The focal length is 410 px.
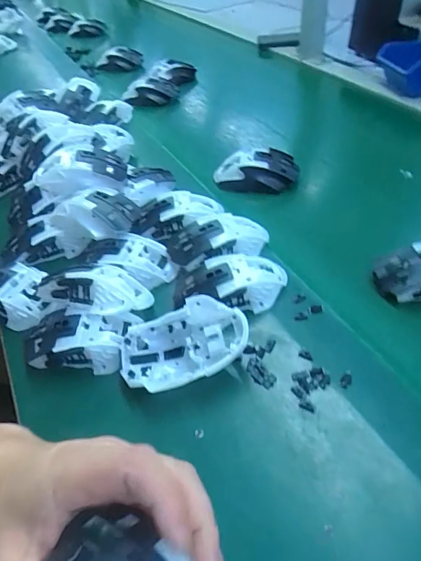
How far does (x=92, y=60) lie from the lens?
105.1 cm

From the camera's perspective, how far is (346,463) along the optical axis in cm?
30.3

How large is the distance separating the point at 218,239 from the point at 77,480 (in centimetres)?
28.7

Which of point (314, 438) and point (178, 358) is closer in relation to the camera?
point (314, 438)

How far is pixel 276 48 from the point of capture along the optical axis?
956mm

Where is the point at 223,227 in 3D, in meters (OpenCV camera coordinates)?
(0.015, -0.059, 0.454)

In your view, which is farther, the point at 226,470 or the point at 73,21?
the point at 73,21

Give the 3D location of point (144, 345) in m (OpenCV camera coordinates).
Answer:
(-0.062, 0.061, 0.382)

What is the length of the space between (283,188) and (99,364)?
13.28 inches

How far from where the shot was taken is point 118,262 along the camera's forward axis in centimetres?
44.0

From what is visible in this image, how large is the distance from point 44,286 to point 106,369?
104mm

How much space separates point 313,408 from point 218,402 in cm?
7.9

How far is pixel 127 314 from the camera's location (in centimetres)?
40.0

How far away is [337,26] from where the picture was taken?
3.396 feet

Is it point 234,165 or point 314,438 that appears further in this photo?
point 234,165

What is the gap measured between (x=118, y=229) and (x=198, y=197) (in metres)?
0.110

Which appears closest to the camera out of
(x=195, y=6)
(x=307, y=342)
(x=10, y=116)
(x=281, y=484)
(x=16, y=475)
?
(x=16, y=475)

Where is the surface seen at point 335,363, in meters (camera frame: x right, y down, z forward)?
(0.109, 0.073, 0.358)

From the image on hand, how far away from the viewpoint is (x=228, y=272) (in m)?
0.403

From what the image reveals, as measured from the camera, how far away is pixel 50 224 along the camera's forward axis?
0.497 meters

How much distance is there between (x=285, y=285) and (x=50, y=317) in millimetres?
241

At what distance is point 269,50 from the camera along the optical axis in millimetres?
950

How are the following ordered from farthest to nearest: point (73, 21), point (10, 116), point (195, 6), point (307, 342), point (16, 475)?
point (195, 6), point (73, 21), point (10, 116), point (307, 342), point (16, 475)
